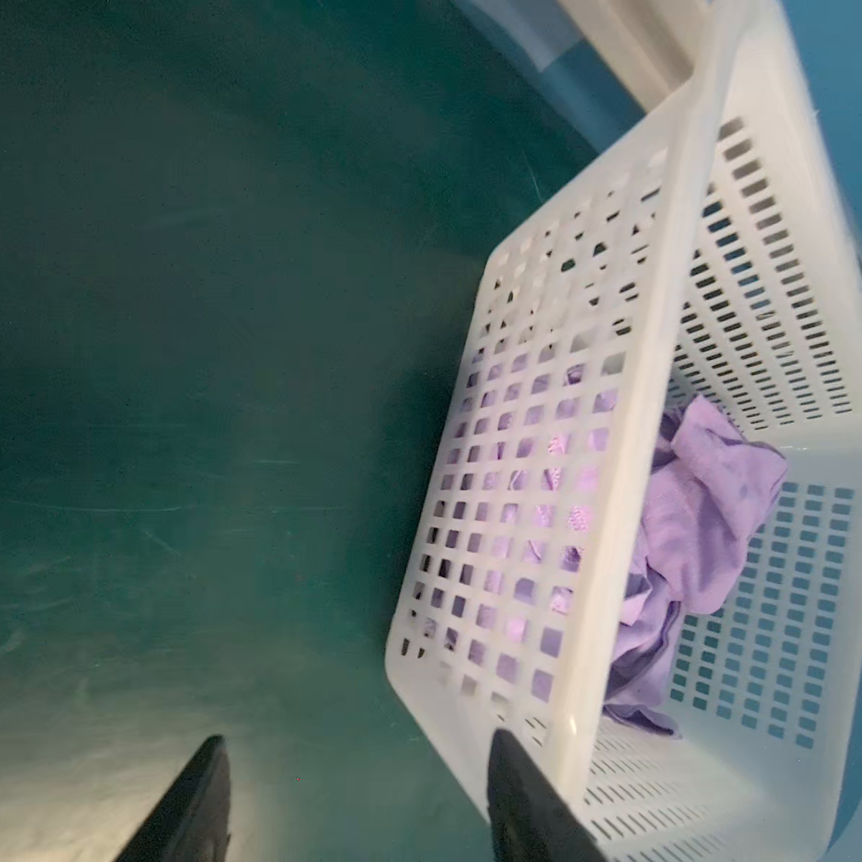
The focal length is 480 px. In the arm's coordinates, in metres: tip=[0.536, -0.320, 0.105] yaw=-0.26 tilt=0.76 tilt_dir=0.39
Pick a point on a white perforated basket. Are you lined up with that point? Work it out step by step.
White perforated basket: pixel (596, 300)
Where the gripper would land if it went straight down: (202, 619)
Gap right in the image: about 0.099 m
Gap up in the image: about 0.097 m
Image right, in the arm's axes = (cos(yaw), sin(yaw)) = (cos(-0.26), sin(-0.26)) = (0.966, -0.257)
Image up, in the arm's axes = (-sin(yaw), cos(yaw)) = (0.257, 0.966)
Move = gap right * image right + gap up * image up = 0.099 * (0.966, -0.257) + 0.097 * (0.257, 0.966) = (0.121, 0.068) m
Target = tip + move = (0.536, -0.320) + (0.121, 0.068) = (0.657, -0.252) m
Distance to move = sqrt(0.121^2 + 0.068^2) = 0.139 m
Lined up (within 0.02 m)? 0.139 >= 0.02, so no
